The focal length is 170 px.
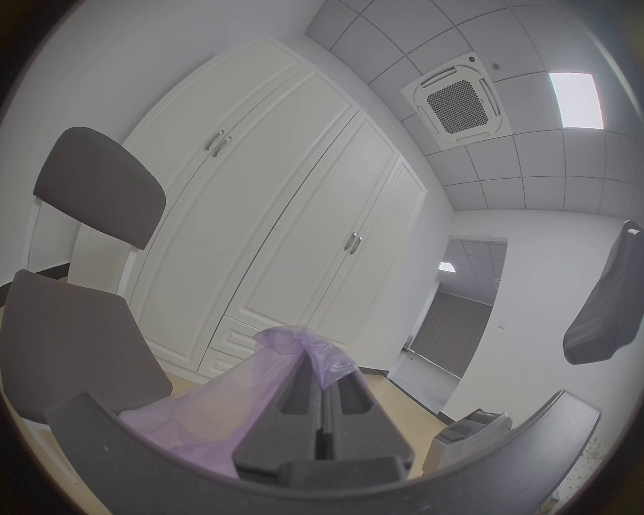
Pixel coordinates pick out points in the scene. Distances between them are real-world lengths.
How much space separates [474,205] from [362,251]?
2607 millimetres

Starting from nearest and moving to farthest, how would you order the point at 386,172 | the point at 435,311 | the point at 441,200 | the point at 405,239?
the point at 386,172 < the point at 405,239 < the point at 441,200 < the point at 435,311

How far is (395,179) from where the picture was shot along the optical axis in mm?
1015

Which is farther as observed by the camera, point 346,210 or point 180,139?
point 346,210

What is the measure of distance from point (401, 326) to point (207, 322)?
7.512 feet

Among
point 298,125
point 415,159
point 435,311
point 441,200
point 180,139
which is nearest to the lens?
point 180,139

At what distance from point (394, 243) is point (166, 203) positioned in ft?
4.009

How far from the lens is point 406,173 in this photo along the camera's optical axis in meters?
1.054

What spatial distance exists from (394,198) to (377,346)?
1.803m

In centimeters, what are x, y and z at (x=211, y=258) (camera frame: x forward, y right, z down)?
(63.5, -44.8, 0.1)

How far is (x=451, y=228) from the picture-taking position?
97.04 inches

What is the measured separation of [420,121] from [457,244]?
2.861m

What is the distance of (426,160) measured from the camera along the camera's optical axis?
2003 mm

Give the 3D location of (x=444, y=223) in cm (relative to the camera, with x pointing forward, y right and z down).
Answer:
(236.2, 192.2, -54.6)

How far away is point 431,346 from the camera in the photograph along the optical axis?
5.384 metres

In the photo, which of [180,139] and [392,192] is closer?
[180,139]

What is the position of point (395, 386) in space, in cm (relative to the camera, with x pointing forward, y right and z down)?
(195.4, 102.2, 176.6)

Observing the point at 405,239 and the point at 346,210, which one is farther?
the point at 405,239

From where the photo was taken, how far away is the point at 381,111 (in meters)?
1.542

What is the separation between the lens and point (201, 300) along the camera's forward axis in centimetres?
63.1

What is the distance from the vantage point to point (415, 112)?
145.8cm

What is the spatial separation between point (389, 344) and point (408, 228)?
170.9cm

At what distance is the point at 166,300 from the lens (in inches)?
22.09
